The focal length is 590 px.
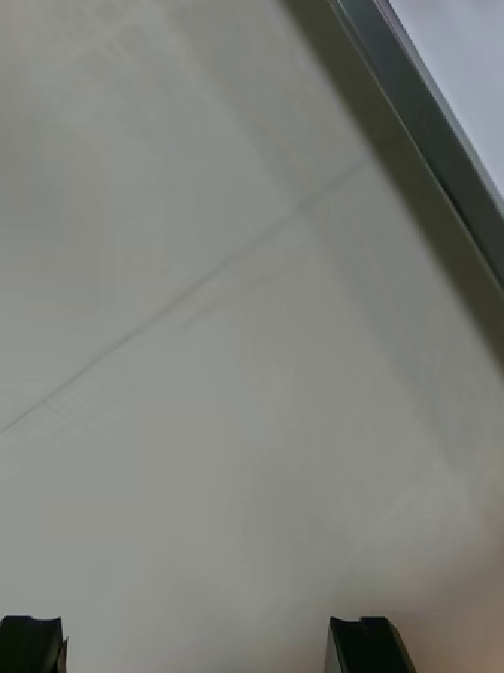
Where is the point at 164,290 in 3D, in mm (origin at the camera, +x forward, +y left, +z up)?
(224, 34, 18)

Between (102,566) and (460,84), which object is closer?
(460,84)

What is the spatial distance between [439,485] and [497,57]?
0.159 m

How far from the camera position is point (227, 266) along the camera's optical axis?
22.3 centimetres

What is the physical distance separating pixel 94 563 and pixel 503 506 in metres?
0.166

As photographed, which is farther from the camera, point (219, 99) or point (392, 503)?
point (392, 503)

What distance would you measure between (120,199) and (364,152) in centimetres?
9.1

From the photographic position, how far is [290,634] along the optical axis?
24.1cm

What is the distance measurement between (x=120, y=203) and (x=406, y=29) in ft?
0.391

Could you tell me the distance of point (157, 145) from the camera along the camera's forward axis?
0.217 meters

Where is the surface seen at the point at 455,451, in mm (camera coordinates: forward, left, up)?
(236, -79, -45)

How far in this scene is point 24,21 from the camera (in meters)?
0.210

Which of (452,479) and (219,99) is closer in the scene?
(219,99)

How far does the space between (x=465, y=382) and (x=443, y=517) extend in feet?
0.180

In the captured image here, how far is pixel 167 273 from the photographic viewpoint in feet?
0.731

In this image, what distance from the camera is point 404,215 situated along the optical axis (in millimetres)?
223

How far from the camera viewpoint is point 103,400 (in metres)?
0.227

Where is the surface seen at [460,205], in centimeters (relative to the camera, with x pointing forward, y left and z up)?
(22.1, -7.5, 4.7)

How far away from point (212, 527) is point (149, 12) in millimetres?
196

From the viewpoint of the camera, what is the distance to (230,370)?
0.228 metres

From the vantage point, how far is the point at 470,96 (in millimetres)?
217
